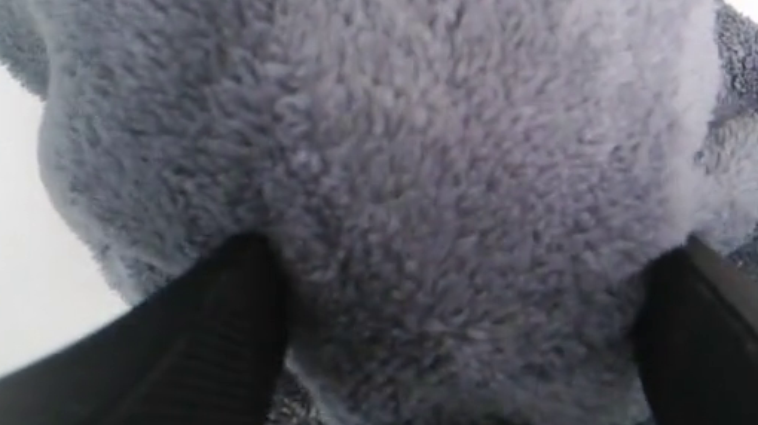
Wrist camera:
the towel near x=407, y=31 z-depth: 9.0 centimeters.
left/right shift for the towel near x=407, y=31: Left by 0.8 centimeters.
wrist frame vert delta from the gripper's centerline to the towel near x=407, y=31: Up by 5.1 centimeters.
